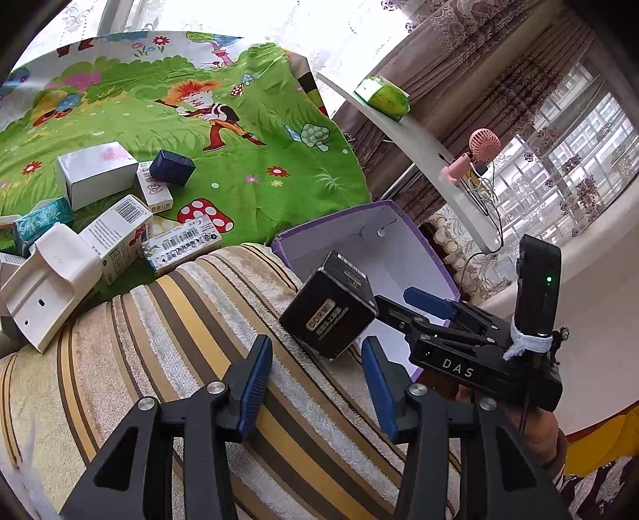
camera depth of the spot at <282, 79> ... 0.377 m.
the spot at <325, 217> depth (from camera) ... 0.329 m.
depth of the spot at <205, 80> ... 0.364 m.
